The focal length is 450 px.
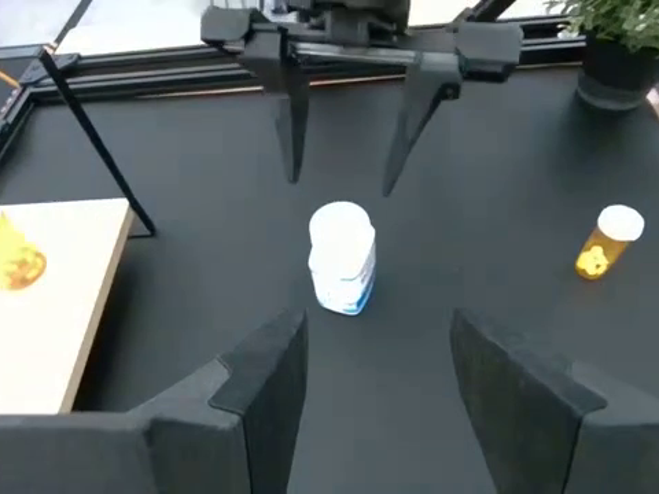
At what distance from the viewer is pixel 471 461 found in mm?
281

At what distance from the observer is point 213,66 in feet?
1.787

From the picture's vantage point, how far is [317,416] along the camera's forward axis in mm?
307

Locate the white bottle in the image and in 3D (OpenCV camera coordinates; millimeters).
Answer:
(342, 257), at (9, 7, 299)

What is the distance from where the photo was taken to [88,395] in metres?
0.332

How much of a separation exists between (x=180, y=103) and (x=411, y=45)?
364mm

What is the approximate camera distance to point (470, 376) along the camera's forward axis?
91mm

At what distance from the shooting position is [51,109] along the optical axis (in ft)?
1.799

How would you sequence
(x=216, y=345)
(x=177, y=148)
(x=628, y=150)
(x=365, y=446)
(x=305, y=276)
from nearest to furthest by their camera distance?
1. (x=365, y=446)
2. (x=216, y=345)
3. (x=305, y=276)
4. (x=628, y=150)
5. (x=177, y=148)

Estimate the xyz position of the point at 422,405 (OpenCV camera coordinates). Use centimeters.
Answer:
(6.4, 11.0, 30.5)

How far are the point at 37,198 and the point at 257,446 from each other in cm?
49.4

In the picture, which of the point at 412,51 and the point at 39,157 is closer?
the point at 412,51

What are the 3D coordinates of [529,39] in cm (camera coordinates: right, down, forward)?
(23.7, -24.7, 52.3)

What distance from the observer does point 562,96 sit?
0.475 meters

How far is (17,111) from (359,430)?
1.749ft

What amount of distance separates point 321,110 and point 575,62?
29.8 centimetres

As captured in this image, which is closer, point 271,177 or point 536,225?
point 536,225

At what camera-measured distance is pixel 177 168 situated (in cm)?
46.8
